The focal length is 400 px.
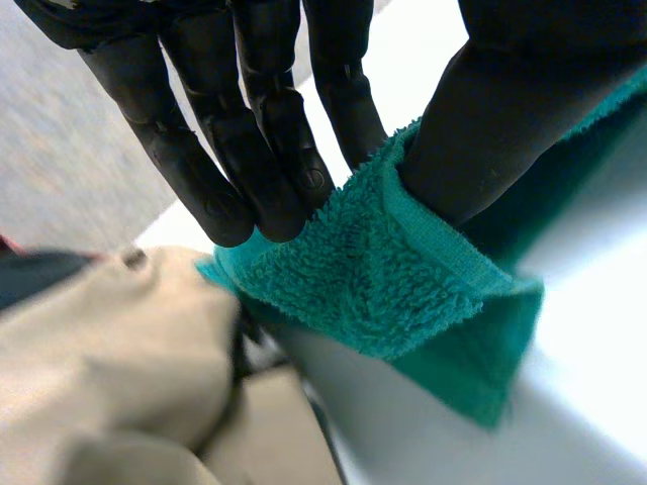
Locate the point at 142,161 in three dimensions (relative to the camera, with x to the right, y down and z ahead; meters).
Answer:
(-0.289, -0.134, 0.626)

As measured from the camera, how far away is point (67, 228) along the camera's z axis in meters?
0.60

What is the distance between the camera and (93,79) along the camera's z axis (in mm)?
564

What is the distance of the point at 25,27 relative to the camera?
0.52 meters

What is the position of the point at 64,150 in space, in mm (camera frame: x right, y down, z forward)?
(-380, -140, 574)

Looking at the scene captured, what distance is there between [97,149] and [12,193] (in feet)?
0.43

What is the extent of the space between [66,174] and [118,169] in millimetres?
71

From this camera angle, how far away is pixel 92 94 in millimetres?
569

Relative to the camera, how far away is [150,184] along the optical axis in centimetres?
64.3

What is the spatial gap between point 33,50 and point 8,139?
0.414ft

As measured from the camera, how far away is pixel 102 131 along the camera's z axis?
0.59 meters

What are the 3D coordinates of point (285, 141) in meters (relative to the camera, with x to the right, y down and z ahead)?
(-0.013, -0.035, 0.135)

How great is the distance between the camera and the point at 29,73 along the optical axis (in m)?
0.53

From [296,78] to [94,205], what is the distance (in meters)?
0.40

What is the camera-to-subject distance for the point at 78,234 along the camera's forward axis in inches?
24.21

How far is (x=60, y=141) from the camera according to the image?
1.865 feet
